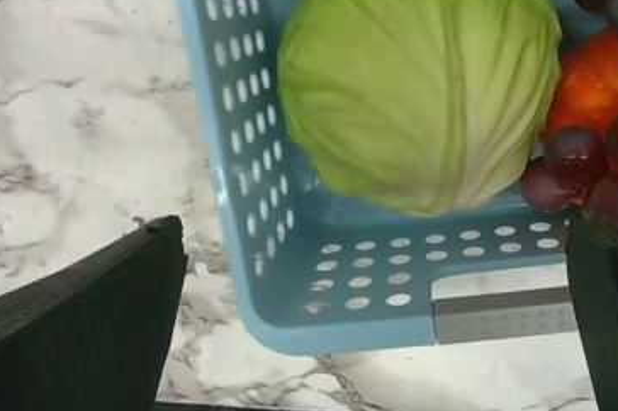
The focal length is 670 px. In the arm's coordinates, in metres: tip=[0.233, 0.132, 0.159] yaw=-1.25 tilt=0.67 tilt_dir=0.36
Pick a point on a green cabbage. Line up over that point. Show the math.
Green cabbage: at (420, 70)
Where the gripper would land: (393, 171)
Error right in the picture ~ 0.009 m
Error up in the picture ~ 0.032 m
Picture right, in the arm's axes = (cos(yaw), sin(yaw)) = (cos(-1.25), sin(-1.25)) = (0.315, -0.949)
Picture up, in the arm's axes = (-sin(yaw), cos(yaw)) = (0.949, 0.315)
Move = error right * picture right + error up * picture up = 0.009 * (0.315, -0.949) + 0.032 * (0.949, 0.315) = (0.033, 0.002) m
Goal = tip + move = (0.233, 0.132) + (0.033, 0.002) = (0.266, 0.134) m
Distance to move = sqrt(0.033**2 + 0.002**2) = 0.033 m
Already lined up (within 0.02 m)? 0.033 >= 0.02, so no
